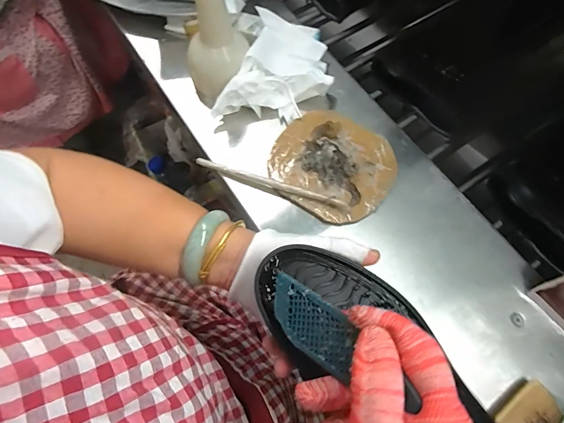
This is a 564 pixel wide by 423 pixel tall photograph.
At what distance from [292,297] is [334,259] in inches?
1.84

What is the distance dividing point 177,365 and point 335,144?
32.3cm

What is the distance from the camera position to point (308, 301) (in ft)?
0.763

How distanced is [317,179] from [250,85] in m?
0.148

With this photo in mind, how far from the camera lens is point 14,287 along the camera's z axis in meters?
0.175

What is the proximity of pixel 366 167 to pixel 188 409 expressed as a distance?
337 millimetres

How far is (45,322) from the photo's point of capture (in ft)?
0.592

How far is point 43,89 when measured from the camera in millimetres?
862

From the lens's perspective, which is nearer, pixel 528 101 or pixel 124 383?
pixel 124 383

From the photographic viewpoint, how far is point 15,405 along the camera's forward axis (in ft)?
0.515

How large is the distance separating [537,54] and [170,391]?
713 millimetres

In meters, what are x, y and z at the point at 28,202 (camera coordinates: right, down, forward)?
(-0.179, -0.007, 0.252)

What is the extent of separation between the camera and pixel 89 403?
0.179 metres

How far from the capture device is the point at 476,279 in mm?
412

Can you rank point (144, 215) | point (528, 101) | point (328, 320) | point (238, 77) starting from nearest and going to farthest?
point (328, 320) < point (144, 215) < point (238, 77) < point (528, 101)

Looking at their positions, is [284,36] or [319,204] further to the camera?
[284,36]

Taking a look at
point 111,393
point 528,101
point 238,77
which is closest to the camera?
point 111,393

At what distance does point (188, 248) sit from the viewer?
297mm

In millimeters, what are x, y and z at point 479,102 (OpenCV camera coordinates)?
(363, -200, 652)

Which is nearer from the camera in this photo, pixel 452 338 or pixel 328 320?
pixel 328 320

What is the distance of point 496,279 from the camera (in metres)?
0.412

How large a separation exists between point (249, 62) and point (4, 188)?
0.326 metres

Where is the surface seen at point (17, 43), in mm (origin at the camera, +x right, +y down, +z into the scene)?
(-560, -355, 753)
